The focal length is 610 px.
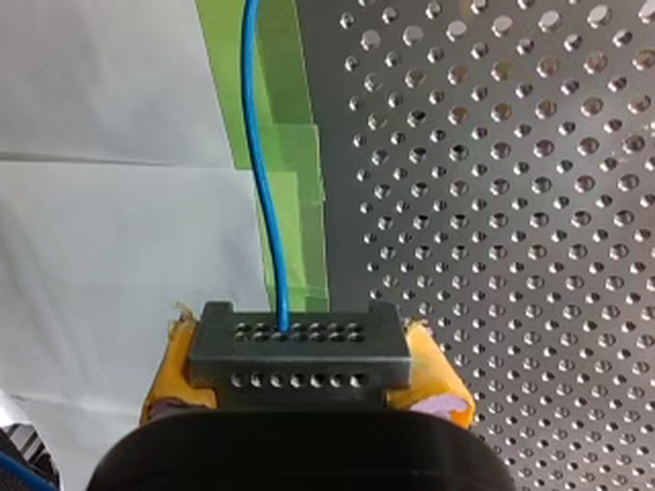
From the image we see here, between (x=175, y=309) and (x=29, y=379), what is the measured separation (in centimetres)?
20.2

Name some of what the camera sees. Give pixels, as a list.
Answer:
- grey connector (299, 342)

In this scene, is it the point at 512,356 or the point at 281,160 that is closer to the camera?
the point at 281,160

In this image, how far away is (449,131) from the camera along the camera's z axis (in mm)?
319

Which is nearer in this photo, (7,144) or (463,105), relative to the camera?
(463,105)

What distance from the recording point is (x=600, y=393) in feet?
1.275

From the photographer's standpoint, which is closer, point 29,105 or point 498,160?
point 498,160

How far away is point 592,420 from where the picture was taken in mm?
402

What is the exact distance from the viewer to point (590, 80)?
295mm

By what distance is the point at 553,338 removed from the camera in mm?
374

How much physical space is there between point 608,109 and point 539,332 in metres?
0.137

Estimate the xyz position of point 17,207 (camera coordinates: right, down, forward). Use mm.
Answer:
(-212, -26, 412)

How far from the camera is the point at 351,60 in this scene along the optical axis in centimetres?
30.9

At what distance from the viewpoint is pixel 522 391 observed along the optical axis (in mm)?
400

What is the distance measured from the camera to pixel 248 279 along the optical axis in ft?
1.306

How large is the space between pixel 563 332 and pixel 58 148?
32.7 cm

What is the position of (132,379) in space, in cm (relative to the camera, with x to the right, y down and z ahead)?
(-16.2, 11.1, 50.1)
